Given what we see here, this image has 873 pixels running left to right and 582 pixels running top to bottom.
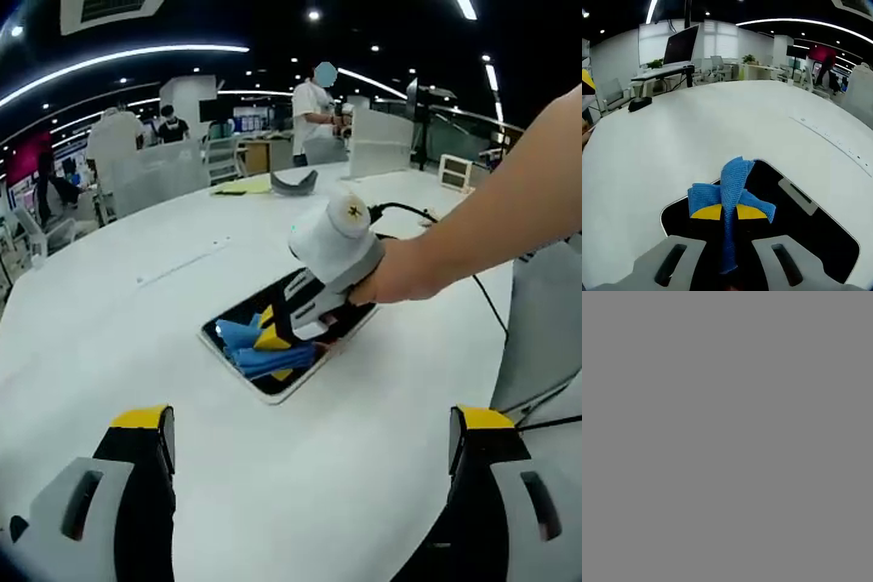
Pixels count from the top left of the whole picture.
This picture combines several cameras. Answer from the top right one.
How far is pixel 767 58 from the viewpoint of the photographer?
4806mm

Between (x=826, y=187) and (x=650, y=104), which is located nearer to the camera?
(x=826, y=187)

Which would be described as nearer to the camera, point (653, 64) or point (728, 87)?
point (728, 87)

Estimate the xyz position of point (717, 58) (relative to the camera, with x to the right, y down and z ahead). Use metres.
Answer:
(-0.285, -2.730, 3.317)

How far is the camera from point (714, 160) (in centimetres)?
18.9

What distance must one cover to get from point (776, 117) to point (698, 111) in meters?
0.204

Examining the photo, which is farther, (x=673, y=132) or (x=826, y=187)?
(x=673, y=132)

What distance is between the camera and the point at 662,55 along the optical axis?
311.5 cm

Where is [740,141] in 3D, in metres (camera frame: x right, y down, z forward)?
(0.023, -0.008, 0.228)

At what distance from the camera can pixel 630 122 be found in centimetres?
28.9

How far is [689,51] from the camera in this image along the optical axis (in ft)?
1.615

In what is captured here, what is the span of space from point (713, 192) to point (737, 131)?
0.151m

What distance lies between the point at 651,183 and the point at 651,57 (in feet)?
15.572

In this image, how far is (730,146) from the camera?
8.39 inches

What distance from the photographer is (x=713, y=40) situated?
3.508 m

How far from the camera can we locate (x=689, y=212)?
116 mm

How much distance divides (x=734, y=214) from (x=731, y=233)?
1.7 cm
